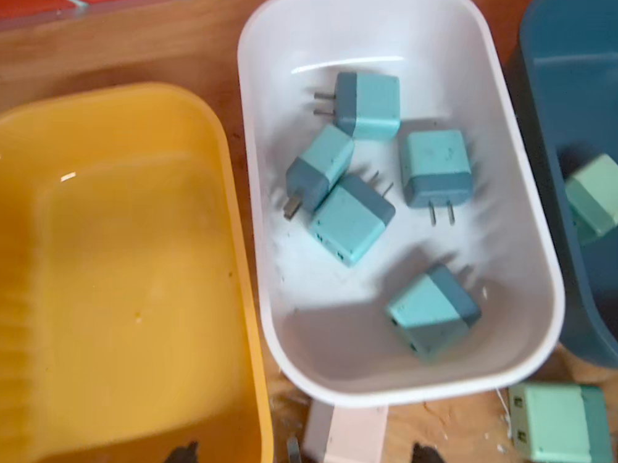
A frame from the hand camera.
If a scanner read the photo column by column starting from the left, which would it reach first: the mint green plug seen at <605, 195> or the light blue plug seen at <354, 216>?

the light blue plug

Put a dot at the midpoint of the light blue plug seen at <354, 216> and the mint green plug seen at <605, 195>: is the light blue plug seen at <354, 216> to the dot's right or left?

left

